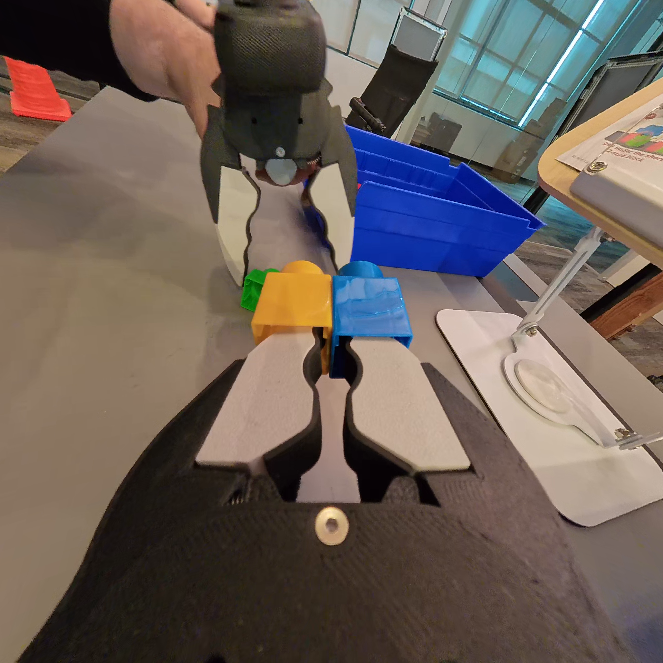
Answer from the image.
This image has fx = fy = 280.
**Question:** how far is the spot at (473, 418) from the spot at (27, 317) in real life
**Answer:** Roughly 268 mm.

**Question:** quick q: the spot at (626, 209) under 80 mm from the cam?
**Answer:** No.

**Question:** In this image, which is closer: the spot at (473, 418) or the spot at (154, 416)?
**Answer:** The spot at (473, 418).

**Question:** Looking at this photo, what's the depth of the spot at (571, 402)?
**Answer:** Roughly 285 mm.

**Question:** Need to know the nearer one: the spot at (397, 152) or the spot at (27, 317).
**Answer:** The spot at (27, 317).

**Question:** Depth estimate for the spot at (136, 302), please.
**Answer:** Roughly 221 mm.

